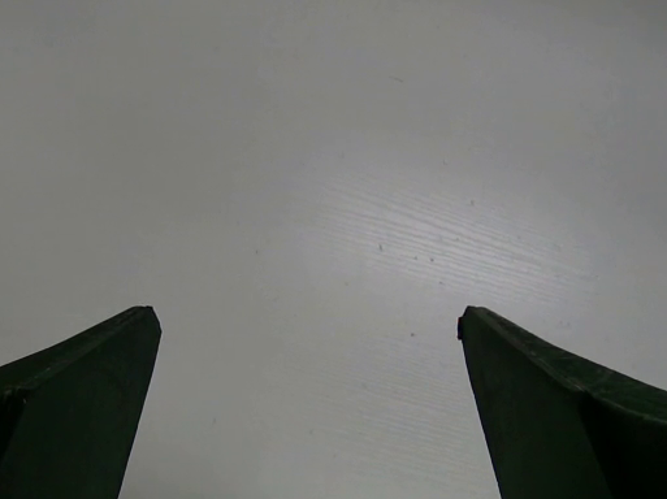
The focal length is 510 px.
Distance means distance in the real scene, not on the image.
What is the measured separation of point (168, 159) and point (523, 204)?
11.58 inches

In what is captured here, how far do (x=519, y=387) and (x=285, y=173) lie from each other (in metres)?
0.319

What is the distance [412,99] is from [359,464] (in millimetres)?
298

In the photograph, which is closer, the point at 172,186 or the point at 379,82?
the point at 172,186

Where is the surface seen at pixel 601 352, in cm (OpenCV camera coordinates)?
(22.5, 8.7, 42.4)

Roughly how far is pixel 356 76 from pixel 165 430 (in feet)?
1.039

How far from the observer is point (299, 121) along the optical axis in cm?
41.4

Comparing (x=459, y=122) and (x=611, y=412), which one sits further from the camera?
(x=459, y=122)

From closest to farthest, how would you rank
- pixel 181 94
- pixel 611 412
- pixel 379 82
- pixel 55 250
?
1. pixel 611 412
2. pixel 55 250
3. pixel 181 94
4. pixel 379 82

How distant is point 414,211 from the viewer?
0.418 meters

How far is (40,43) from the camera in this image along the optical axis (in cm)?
39.1

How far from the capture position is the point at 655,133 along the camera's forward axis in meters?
0.472

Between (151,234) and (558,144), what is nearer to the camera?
(151,234)

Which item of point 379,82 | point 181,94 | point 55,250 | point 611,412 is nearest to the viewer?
point 611,412

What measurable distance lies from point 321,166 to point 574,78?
25.2 centimetres

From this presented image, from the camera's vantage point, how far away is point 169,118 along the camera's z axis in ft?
1.301

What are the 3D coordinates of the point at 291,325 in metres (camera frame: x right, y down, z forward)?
(-0.032, 0.058, 0.385)

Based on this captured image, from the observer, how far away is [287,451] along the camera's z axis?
36.9 cm

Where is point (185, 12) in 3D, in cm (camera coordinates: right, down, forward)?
(-12.1, -19.3, 41.5)

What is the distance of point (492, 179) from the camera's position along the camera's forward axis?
435 mm

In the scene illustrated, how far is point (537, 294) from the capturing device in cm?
42.4

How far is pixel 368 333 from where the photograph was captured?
39.4 cm

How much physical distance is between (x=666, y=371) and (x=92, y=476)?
1.547ft
